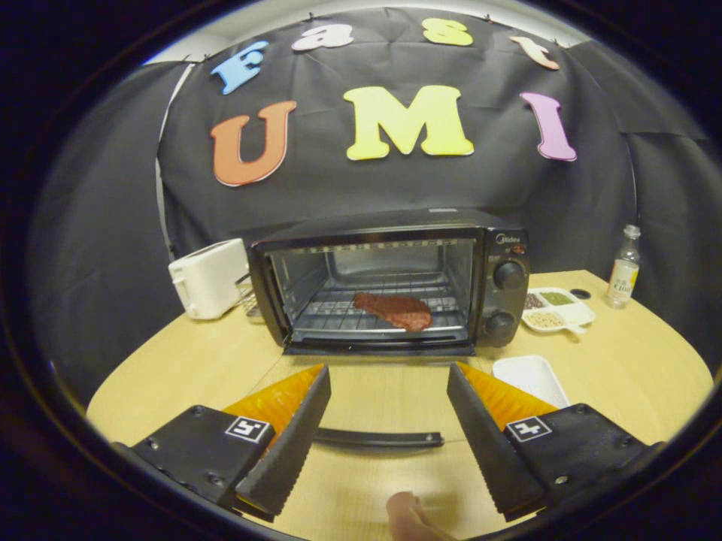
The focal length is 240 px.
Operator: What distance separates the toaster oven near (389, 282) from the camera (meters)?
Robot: Its depth is about 0.488 m.
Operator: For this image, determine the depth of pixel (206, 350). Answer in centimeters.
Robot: It's about 37.0 cm away.
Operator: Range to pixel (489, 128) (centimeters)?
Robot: I'd estimate 50.4 cm.
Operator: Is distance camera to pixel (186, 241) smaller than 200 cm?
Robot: yep
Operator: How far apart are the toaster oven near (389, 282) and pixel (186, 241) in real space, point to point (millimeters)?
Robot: Looks like 797 mm.
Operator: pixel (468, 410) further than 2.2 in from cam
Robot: yep
